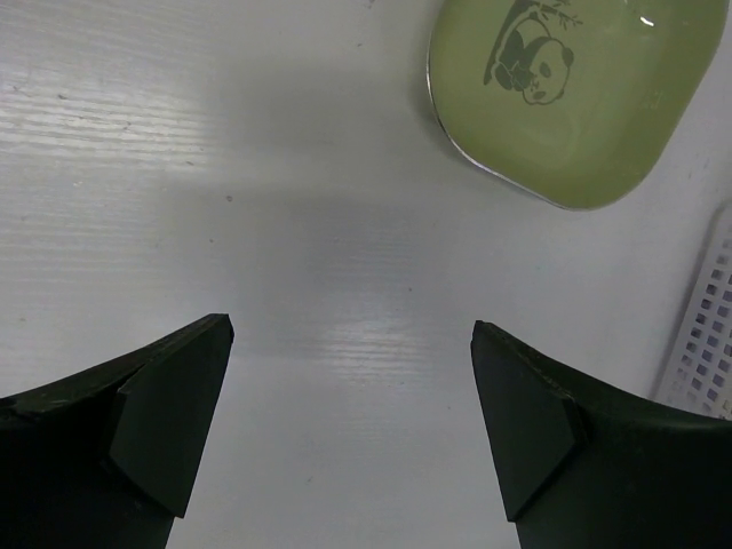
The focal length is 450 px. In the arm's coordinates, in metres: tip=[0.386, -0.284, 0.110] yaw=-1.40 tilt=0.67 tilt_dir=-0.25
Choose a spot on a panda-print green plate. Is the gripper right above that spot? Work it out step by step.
Panda-print green plate: at (572, 86)
Spot straight below the gripper: (300, 263)
Offset right in the image ≈ 0.152 m
Offset up in the image ≈ 0.094 m
Image right, in the arm's axes = (cos(yaw), sin(yaw)) = (cos(-1.40), sin(-1.40)) = (0.170, -0.985)
Image up, in the arm's axes = (-sin(yaw), cos(yaw)) = (0.985, 0.170)
Move = offset right · image right + offset up · image up = 0.152 · (0.170, -0.985) + 0.094 · (0.985, 0.170) = (0.118, -0.134) m
New position = tip + move = (0.386, -0.284) + (0.118, -0.134) = (0.504, -0.418) m
Length of the move = √(0.118² + (-0.134)²) = 0.179 m
Lined up (within 0.02 m)? 0.179 ≥ 0.02, so no
